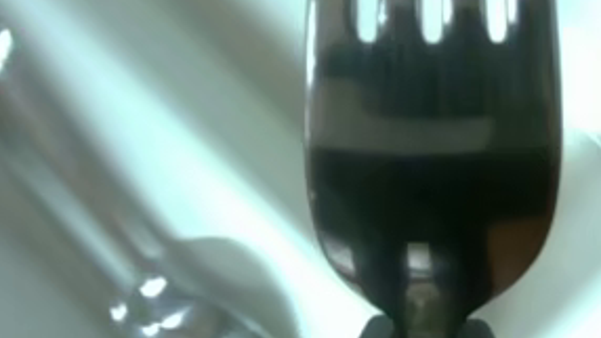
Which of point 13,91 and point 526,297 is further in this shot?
point 13,91

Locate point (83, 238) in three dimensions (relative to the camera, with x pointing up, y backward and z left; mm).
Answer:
(-24, -268, 77)

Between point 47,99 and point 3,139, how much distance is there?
21mm

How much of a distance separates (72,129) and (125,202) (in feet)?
0.107

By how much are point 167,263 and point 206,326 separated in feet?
0.089

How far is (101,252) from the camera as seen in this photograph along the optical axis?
0.268 metres

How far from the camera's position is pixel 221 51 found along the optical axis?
251 mm

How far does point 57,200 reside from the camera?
268 millimetres

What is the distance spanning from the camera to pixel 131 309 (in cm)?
26.7

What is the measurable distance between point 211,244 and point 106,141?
5.4 centimetres

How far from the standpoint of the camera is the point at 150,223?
26.8 centimetres

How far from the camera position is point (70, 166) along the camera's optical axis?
0.873ft

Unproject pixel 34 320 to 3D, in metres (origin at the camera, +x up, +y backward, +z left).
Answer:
(-0.051, -0.262, 0.090)

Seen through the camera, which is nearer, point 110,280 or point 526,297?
point 526,297

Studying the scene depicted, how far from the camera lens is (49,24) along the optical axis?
26.4 cm

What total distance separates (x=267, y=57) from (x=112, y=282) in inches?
3.91

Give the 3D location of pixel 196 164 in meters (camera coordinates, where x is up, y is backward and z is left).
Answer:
(0.002, -0.261, 0.036)

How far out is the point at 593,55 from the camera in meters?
0.185

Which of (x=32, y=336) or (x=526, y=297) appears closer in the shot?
(x=526, y=297)

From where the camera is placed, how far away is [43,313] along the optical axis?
265 mm

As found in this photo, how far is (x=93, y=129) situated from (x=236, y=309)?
0.084 m
